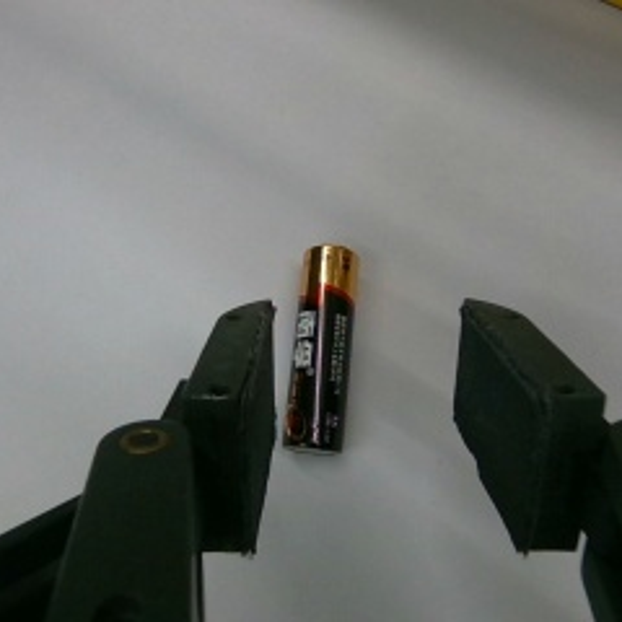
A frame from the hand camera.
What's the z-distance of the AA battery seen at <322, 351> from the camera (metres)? 0.131
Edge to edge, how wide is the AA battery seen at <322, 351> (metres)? 0.013
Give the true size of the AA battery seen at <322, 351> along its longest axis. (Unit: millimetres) 48
